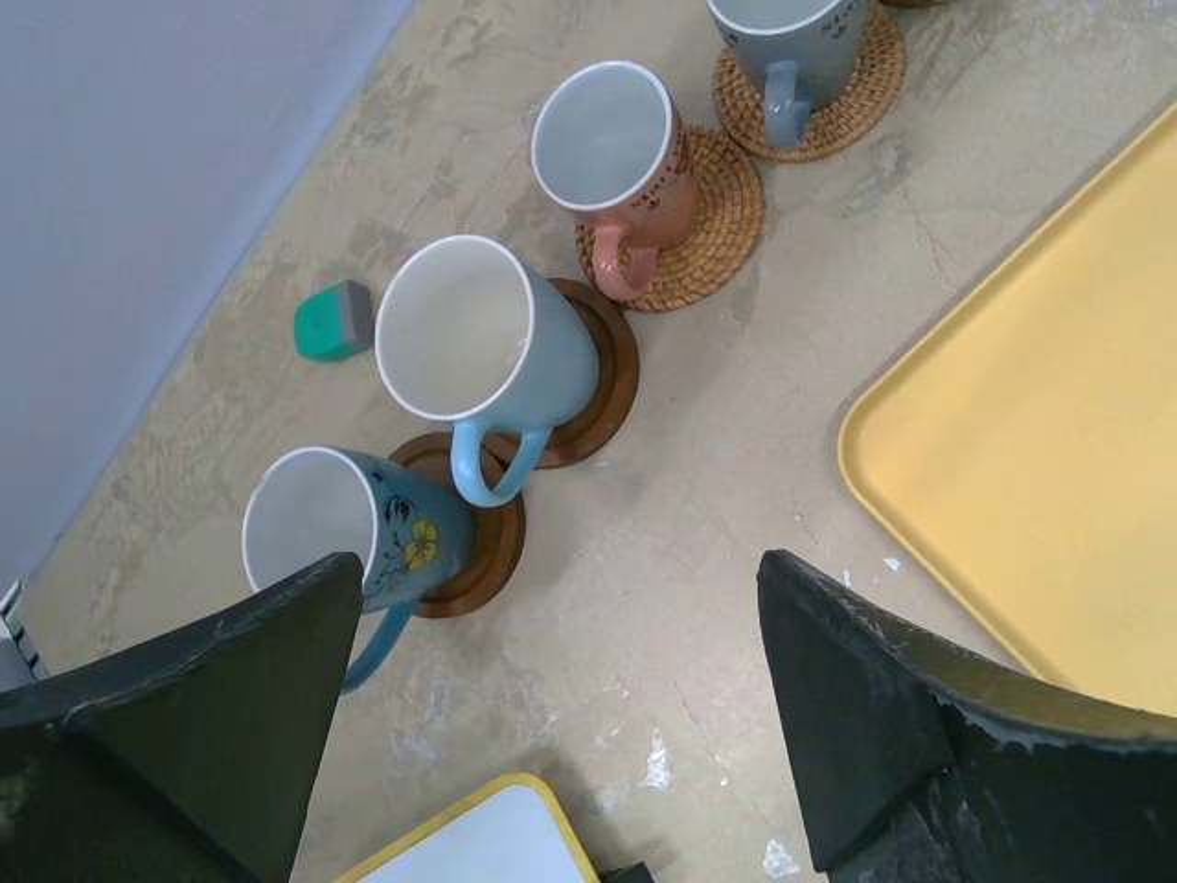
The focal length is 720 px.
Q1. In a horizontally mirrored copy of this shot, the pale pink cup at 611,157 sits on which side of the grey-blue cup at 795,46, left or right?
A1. Right.

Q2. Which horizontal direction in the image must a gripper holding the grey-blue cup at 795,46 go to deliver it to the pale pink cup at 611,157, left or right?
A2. Left.

